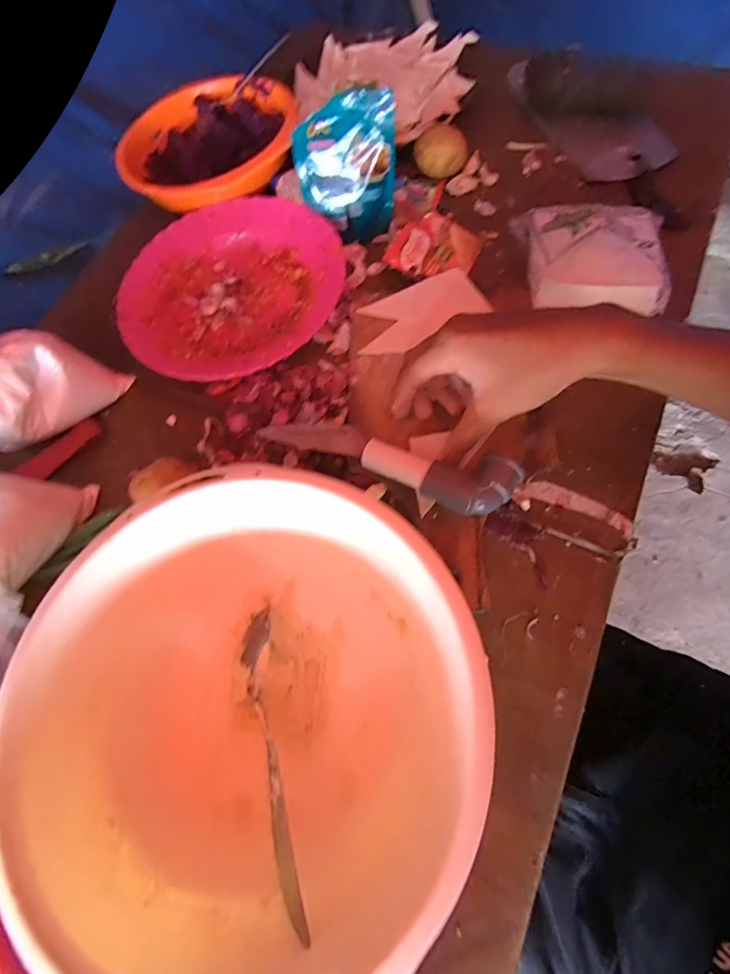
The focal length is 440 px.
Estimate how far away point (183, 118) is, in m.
0.47
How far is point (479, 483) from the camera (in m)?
0.30
